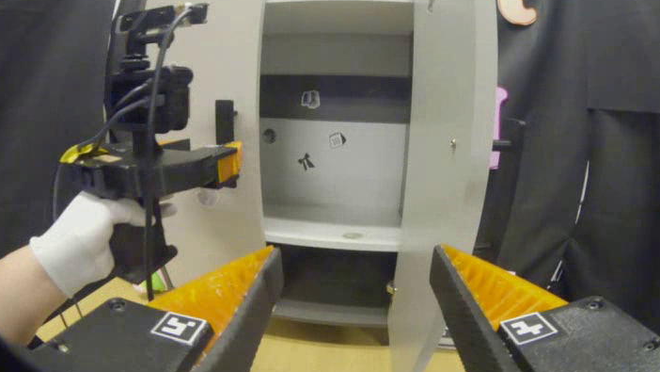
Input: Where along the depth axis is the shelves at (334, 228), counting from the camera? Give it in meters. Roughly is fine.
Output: 0.61 meters
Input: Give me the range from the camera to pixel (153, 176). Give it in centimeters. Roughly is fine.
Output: 18 centimeters
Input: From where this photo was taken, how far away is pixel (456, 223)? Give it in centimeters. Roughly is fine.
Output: 20 centimeters
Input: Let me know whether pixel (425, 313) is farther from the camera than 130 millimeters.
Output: yes
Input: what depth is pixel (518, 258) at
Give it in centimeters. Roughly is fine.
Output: 101 centimeters
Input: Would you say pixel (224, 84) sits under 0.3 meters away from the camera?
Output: no
